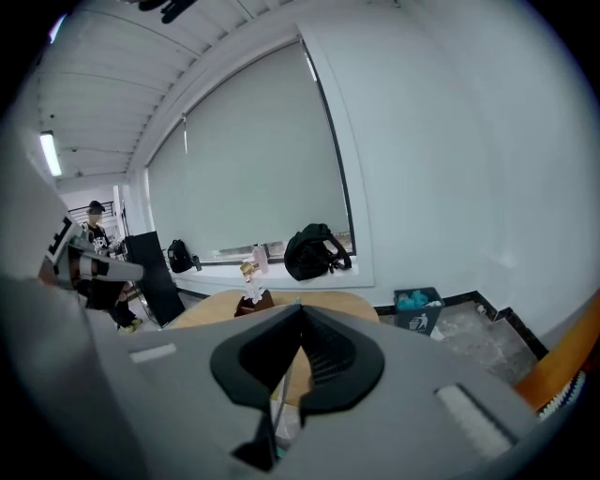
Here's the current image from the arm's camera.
Let me know the depth of the point at (204,171). Roughly is fine. 53 in
Let me know the depth of the point at (403,258). Roughly is fine. 29 in
Let me know the depth of the point at (208,172). Roughly is fine. 52 in
Let me know the depth of the point at (315,142). Roughly is fine. 38 in
Let me know the depth of the point at (342,187). Roughly is fine. 39 in
